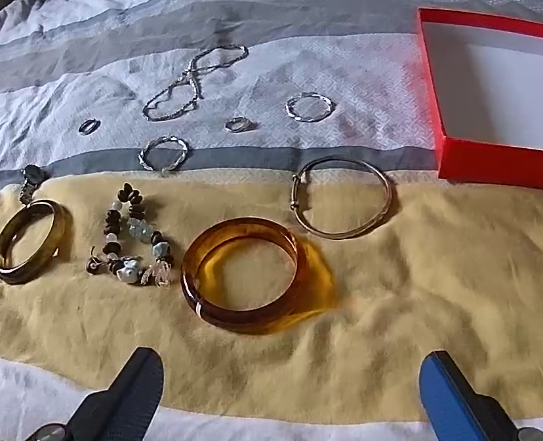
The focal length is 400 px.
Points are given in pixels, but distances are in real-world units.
Q: Please determine how far apart point x=220, y=162 and point x=539, y=65 are. A rough figure will do.
A: Approximately 13 inches.
Q: How far from the camera would you say point x=539, y=65 is? A rough figure will do.
A: Approximately 13 inches.
Q: From where this photo was taken, how far away is point x=23, y=433? A rough figure will do.
A: Approximately 7 inches.
Q: Report the depth value at point x=277, y=412. A rough figure will do.
A: Approximately 7 inches.
